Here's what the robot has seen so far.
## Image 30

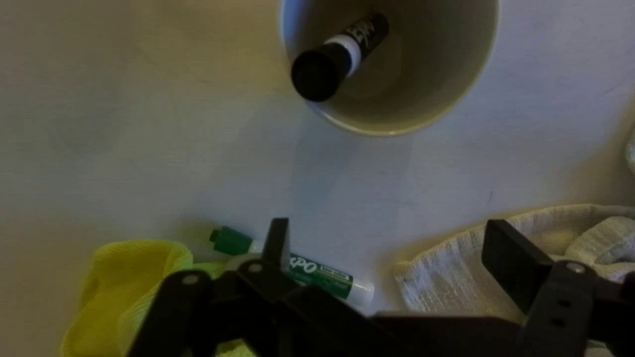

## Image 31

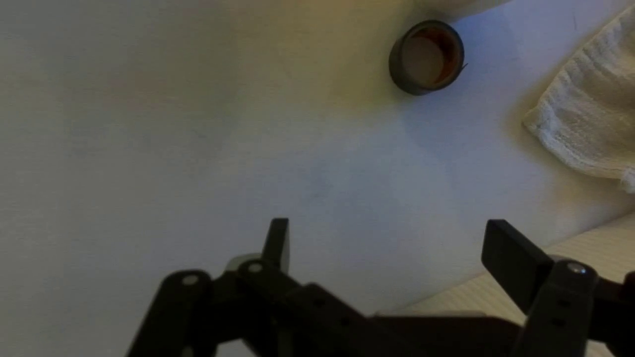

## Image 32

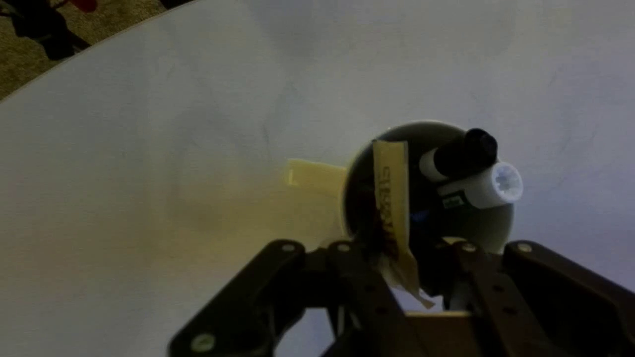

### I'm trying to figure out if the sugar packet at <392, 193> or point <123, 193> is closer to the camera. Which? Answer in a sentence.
The nearer to the camera, of the sugar packet at <392, 193> and point <123, 193>, is the sugar packet at <392, 193>.

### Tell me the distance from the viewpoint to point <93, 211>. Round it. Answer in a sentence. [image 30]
The estimated depth of point <93, 211> from the camera is 0.26 metres.

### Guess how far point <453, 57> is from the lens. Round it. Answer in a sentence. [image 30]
Seen from the camera, point <453, 57> lies at a depth of 0.16 metres.

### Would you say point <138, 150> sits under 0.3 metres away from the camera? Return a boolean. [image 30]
true

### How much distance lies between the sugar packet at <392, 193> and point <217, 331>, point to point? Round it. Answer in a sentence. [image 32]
The distance from the sugar packet at <392, 193> to point <217, 331> is 0.08 metres.

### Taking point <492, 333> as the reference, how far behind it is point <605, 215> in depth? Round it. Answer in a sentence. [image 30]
The depth of point <605, 215> minus the depth of point <492, 333> comes out to 0.16 metres.

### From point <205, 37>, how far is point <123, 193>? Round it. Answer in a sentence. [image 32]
Measured point to point, point <205, 37> and point <123, 193> are 0.14 metres apart.

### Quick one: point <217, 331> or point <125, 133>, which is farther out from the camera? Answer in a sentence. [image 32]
Out of point <125, 133> and point <217, 331>, the one further from the camera is point <125, 133>.

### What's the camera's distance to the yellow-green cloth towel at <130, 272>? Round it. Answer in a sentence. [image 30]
Seen from the camera, the yellow-green cloth towel at <130, 272> lies at a depth of 0.24 metres.

